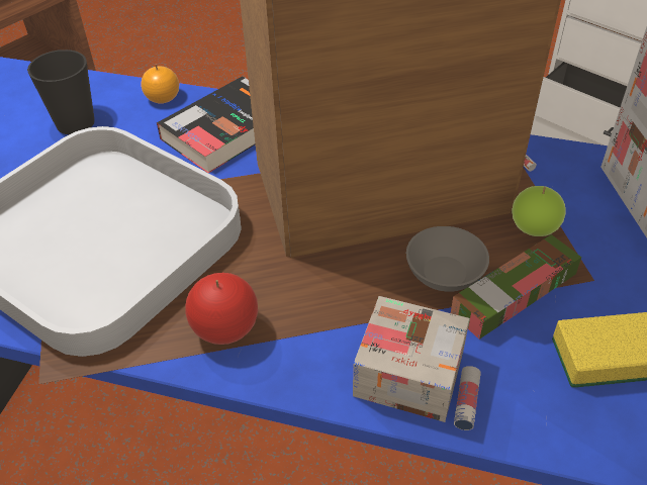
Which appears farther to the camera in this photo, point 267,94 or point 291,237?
point 291,237

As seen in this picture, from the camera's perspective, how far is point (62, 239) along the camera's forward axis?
1006mm

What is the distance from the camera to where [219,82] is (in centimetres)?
288.2

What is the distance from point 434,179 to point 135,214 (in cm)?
41.4

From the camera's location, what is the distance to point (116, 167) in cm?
111.0

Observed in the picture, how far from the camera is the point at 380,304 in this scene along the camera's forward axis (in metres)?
0.839

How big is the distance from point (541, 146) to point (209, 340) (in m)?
0.599

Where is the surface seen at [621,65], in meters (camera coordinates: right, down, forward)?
(0.818, -0.487, 2.045)

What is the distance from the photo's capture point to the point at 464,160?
3.070 feet

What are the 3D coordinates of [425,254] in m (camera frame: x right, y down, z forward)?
(0.132, 0.015, 0.966)

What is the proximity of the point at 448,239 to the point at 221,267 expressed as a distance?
0.974 feet

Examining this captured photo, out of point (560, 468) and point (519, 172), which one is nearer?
point (560, 468)

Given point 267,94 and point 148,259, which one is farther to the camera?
point 148,259

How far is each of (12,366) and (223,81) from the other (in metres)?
1.427

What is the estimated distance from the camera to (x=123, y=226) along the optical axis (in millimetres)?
1021

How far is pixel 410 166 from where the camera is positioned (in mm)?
919

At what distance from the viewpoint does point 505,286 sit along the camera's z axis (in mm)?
894
